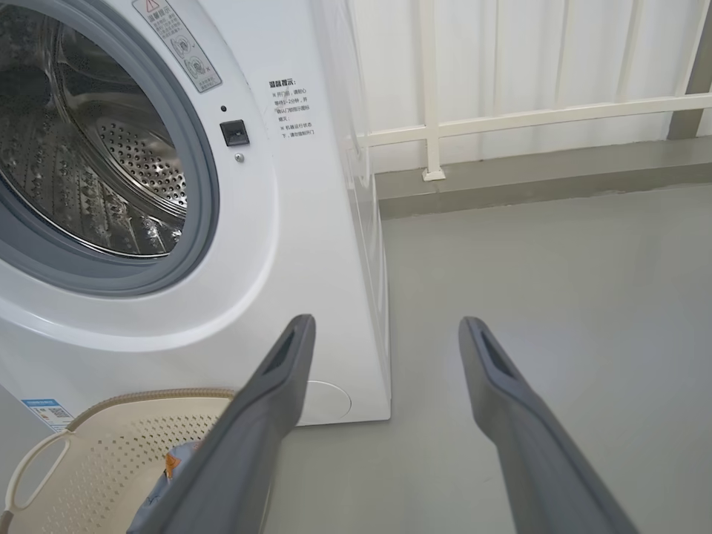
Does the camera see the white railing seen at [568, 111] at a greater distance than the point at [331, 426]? yes
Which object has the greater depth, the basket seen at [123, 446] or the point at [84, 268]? the basket seen at [123, 446]
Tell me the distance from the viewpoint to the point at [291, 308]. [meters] around 0.40 meters
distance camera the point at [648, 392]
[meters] around 0.47 meters
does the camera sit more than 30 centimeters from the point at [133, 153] yes
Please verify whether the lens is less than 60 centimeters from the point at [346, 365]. yes
